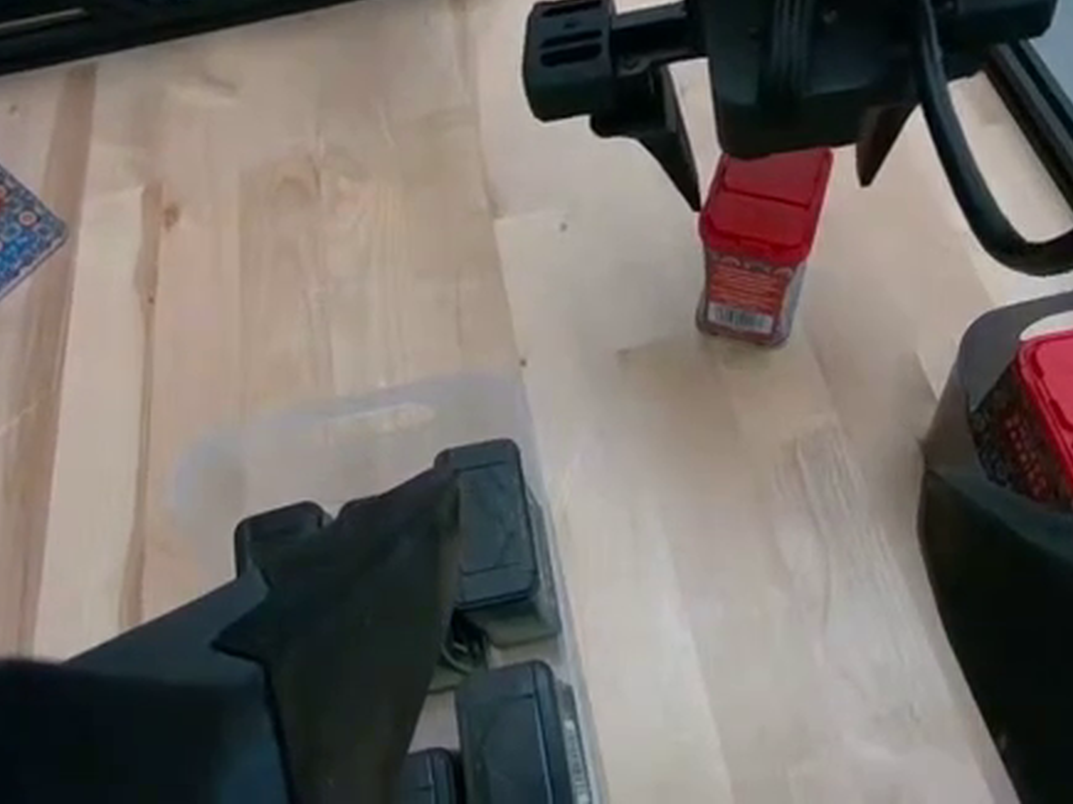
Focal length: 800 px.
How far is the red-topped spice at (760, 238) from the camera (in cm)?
33.1
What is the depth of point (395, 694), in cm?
8.2
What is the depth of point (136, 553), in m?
0.36
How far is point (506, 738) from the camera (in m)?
0.24
